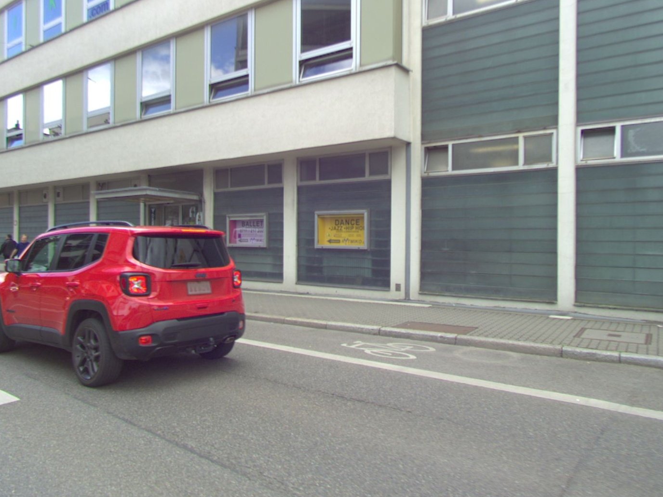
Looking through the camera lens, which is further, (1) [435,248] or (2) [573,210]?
(1) [435,248]

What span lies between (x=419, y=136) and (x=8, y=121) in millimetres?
20152

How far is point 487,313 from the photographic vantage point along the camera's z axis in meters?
9.24

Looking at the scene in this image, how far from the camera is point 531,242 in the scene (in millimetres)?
9804

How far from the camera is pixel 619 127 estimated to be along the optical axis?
8.87m

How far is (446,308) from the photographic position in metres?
9.85

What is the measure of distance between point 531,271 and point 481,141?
3.08 m

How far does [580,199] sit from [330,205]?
19.1 ft

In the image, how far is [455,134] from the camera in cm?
1074

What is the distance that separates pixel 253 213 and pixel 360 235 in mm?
3551

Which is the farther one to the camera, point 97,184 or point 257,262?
point 97,184

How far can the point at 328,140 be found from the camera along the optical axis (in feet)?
37.3

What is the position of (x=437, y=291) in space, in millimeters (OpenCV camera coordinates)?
(2400, 944, 10891)

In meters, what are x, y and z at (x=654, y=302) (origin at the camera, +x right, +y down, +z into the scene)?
(5.79, 0.94, 8.65)

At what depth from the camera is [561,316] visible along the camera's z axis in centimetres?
893

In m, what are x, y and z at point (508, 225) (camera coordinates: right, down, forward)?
(3.71, -0.47, 10.07)

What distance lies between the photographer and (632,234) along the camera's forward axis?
883cm

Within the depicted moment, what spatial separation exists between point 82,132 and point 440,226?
46.5 feet

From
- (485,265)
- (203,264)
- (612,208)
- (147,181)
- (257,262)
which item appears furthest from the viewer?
(147,181)

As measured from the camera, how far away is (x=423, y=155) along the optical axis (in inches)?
435

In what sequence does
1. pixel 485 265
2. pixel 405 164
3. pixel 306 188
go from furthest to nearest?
pixel 306 188 → pixel 405 164 → pixel 485 265

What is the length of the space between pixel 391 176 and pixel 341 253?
7.92 ft

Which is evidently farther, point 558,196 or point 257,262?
point 558,196
